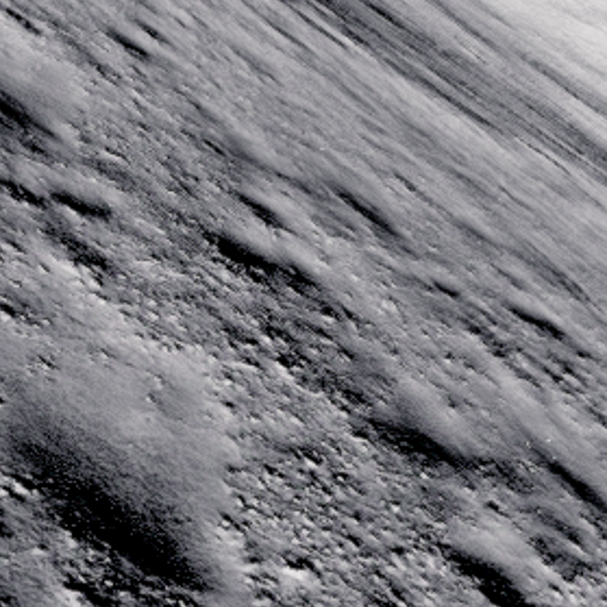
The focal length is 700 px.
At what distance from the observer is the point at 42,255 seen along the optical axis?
4.71 metres

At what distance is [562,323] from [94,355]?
22.3 ft

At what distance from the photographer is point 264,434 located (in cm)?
435

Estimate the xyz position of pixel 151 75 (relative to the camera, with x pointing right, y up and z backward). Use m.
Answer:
(-1.67, 2.57, -8.39)

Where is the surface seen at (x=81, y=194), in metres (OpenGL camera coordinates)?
(-1.63, 0.80, -5.54)

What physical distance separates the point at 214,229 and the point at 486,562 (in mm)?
3526

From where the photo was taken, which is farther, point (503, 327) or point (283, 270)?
point (503, 327)

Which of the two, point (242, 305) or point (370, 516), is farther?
point (242, 305)

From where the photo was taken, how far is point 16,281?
437 cm

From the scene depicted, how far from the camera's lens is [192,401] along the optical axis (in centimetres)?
427

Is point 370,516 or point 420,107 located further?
point 420,107

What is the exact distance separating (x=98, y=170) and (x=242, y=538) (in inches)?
140

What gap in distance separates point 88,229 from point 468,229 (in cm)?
644

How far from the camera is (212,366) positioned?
15.2ft

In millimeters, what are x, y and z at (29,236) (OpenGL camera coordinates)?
(-1748, 419, -4809)

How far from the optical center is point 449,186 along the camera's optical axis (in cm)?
1163

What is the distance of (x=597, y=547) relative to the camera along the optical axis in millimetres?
5167

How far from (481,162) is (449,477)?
10952mm

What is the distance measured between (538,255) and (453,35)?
27.1 meters

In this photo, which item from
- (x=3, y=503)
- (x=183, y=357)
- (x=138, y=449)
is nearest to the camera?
(x=3, y=503)

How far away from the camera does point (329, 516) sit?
4035mm

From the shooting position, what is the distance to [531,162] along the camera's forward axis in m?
18.2

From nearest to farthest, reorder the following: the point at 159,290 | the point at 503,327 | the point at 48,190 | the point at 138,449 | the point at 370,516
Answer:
the point at 138,449, the point at 370,516, the point at 159,290, the point at 48,190, the point at 503,327
